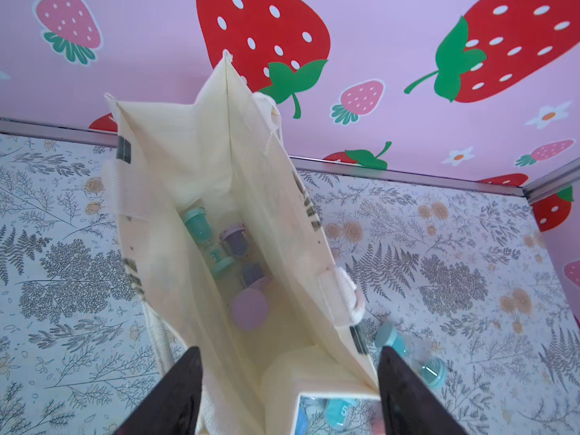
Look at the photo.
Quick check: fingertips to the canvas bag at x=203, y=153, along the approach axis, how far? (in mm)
227 mm
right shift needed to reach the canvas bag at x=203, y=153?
no
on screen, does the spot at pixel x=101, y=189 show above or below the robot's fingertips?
above
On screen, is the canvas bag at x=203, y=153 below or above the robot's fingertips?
above
